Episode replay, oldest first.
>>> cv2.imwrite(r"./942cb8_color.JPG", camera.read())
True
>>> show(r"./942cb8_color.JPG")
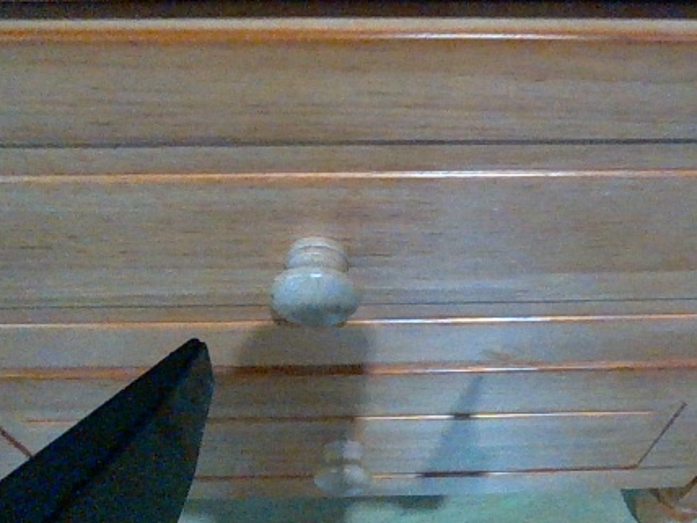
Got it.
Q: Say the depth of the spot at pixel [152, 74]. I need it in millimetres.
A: Maybe 123 mm.
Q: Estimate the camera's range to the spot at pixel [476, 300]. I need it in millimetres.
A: Close to 180 mm.
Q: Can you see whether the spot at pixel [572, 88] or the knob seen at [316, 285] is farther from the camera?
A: The knob seen at [316, 285], by depth.
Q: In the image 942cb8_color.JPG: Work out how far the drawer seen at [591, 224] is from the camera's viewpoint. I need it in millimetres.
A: It's 151 mm away.
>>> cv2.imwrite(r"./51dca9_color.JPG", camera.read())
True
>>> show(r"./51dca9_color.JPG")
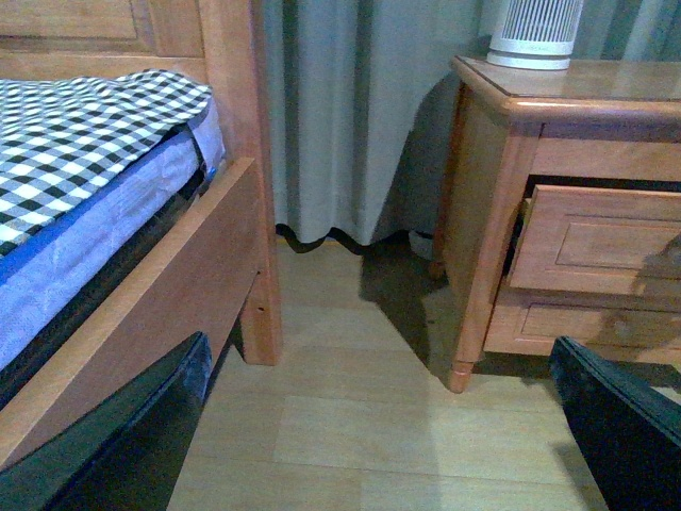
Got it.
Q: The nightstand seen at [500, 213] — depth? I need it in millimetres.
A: I'd estimate 521 mm.
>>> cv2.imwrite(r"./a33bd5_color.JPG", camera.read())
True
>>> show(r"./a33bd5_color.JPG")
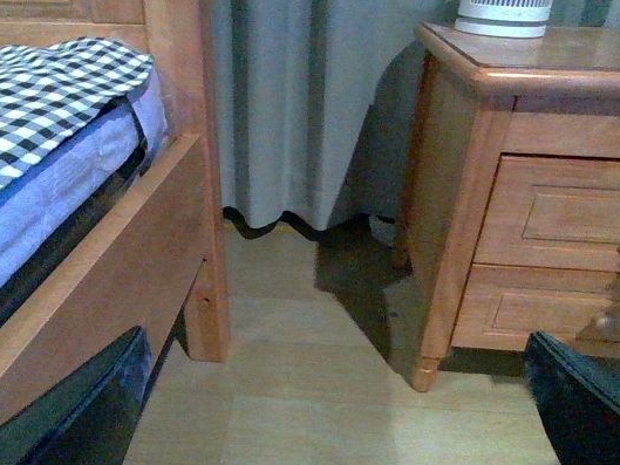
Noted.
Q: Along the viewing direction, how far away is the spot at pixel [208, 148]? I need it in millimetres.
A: About 569 mm from the camera.
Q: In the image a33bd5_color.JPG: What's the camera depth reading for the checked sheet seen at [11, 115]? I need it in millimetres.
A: 307 mm, roughly.
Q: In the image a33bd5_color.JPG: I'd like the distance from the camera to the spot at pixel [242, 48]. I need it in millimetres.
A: 883 mm or so.
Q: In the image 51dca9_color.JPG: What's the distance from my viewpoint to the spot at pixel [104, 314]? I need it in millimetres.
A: Depth: 276 mm.
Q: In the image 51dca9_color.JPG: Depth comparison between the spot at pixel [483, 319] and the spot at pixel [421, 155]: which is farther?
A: The farther one is the spot at pixel [421, 155].
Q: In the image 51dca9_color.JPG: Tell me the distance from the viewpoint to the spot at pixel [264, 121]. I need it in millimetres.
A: About 560 mm.
